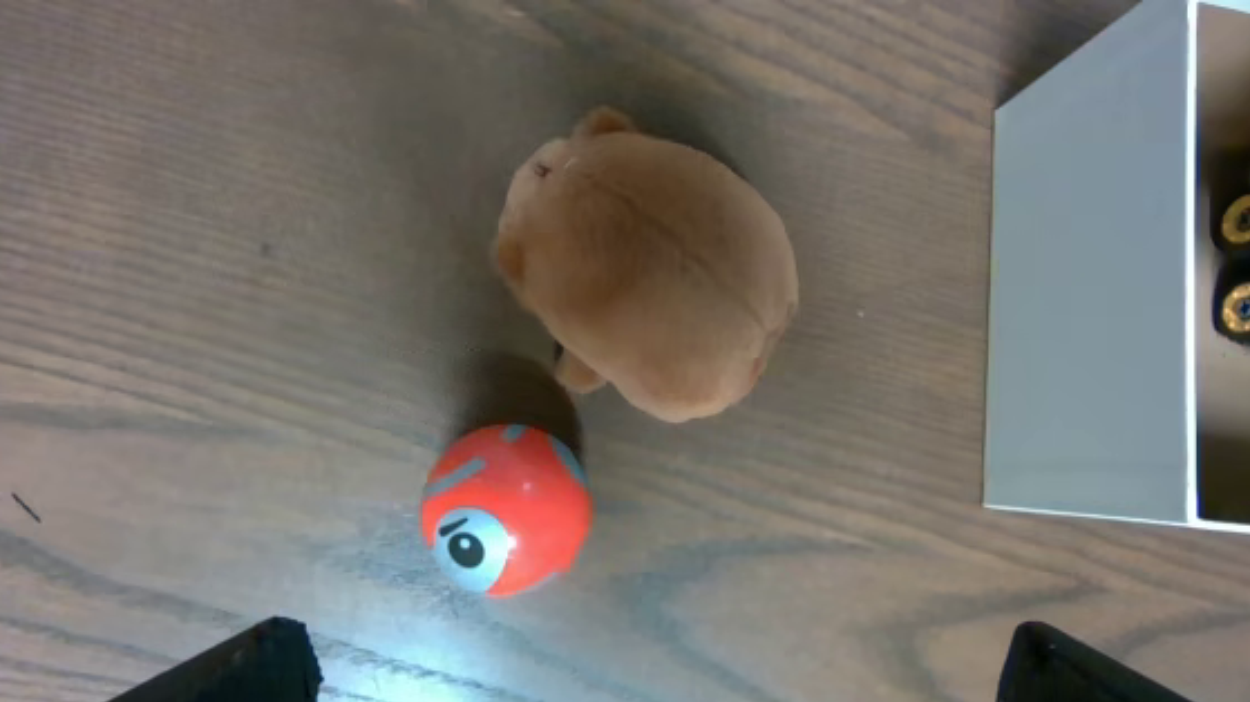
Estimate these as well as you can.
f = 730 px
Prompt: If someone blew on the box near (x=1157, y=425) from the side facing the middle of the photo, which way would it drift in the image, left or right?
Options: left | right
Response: right

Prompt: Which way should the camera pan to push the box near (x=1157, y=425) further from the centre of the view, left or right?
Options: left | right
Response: left

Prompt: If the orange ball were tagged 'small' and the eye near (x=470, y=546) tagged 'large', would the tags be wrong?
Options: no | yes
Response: yes

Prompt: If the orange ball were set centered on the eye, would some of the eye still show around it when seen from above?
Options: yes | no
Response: no

